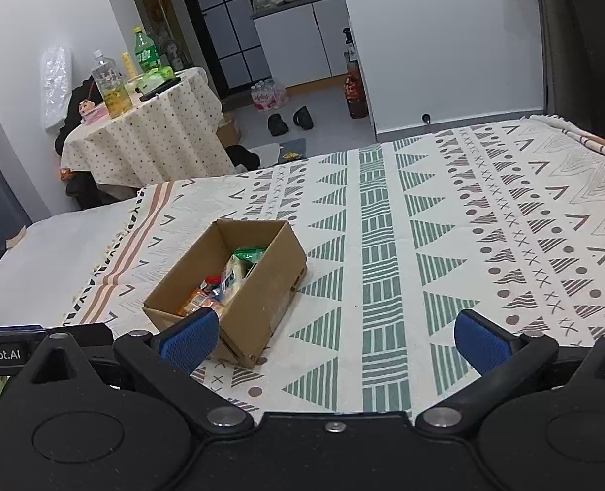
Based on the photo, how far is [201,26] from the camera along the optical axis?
2.960 m

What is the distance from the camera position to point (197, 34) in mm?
3006

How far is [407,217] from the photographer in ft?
1.985

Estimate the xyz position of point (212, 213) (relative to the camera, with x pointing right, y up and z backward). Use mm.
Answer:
(-212, 73, -846)

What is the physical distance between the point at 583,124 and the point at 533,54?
3.388 ft

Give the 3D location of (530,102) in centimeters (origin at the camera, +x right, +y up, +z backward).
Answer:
(114.4, 71.7, -149.4)

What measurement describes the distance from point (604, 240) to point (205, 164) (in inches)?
45.89

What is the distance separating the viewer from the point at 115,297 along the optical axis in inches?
27.67

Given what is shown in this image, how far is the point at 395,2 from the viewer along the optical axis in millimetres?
1317

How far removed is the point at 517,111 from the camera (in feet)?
5.048

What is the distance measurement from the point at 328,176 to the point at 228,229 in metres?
0.300

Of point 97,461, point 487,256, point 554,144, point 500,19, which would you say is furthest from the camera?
point 500,19

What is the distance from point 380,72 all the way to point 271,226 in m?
1.340

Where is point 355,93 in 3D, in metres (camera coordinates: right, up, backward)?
(0.298, 0.887, -2.001)

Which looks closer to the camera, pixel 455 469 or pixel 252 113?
pixel 455 469

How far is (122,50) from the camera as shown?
157.5 centimetres

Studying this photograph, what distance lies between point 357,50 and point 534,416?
68.09 inches

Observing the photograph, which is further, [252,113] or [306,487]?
[252,113]

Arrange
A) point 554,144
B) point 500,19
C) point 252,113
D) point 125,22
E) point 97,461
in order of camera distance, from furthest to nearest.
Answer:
point 252,113, point 125,22, point 500,19, point 554,144, point 97,461

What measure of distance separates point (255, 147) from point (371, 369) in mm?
1975

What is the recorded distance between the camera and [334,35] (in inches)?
97.51

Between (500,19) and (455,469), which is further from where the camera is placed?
(500,19)

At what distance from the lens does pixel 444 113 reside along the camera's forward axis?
1.636 meters
